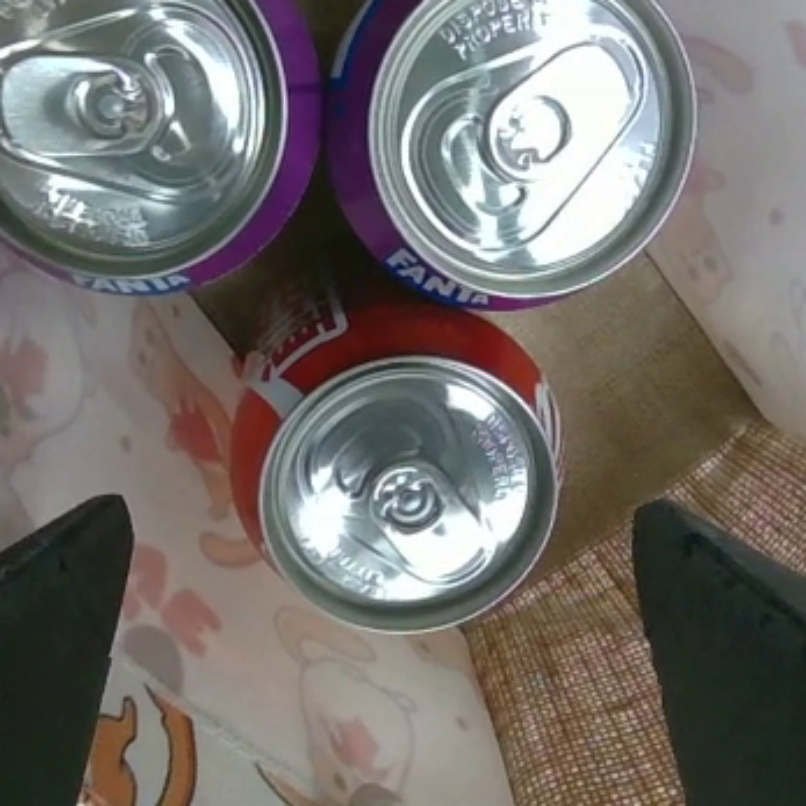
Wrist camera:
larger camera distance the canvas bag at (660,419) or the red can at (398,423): canvas bag
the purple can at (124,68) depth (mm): 132
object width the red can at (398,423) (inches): 2.4
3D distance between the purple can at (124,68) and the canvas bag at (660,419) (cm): 20.1
